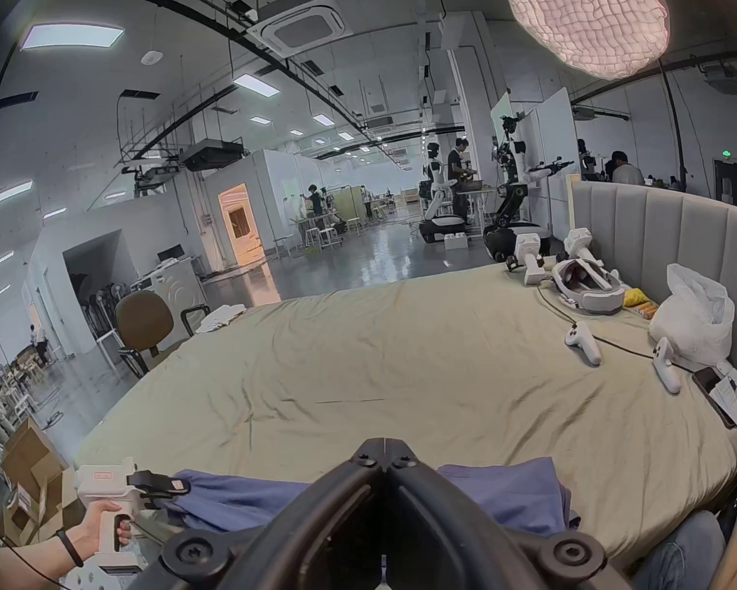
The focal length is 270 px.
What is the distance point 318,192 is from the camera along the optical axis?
7187 mm

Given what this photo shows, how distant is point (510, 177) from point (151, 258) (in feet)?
26.49

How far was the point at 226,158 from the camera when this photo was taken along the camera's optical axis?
246.95 inches

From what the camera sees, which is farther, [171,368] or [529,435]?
[171,368]

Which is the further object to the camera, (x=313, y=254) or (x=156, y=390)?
(x=313, y=254)

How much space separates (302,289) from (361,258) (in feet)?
4.05

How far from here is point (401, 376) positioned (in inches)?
23.40

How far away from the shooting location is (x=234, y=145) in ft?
20.44

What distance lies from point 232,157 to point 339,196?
128.33 inches

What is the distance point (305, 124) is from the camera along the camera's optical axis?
6798 millimetres

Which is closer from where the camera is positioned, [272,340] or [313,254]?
[272,340]

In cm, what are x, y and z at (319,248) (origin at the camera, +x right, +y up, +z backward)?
(-113.9, 110.0, -628.1)

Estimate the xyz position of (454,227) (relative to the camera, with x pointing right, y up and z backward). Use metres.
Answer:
(1.256, 1.008, -3.835)

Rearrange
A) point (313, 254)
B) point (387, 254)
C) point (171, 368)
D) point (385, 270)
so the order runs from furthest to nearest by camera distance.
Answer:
1. point (313, 254)
2. point (387, 254)
3. point (385, 270)
4. point (171, 368)

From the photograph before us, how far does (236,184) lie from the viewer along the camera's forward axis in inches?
272.67

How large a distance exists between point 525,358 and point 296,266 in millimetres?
5025

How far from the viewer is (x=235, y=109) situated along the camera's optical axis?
6.25 metres

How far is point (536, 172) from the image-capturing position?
2.15m

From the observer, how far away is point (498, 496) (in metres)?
0.25

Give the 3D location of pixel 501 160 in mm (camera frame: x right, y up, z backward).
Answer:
(1334, 1422, -2399)

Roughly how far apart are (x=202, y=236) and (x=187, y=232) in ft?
1.88

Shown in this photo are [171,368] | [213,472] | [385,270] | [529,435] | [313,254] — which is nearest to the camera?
[529,435]

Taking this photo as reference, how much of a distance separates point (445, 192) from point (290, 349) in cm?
391.2
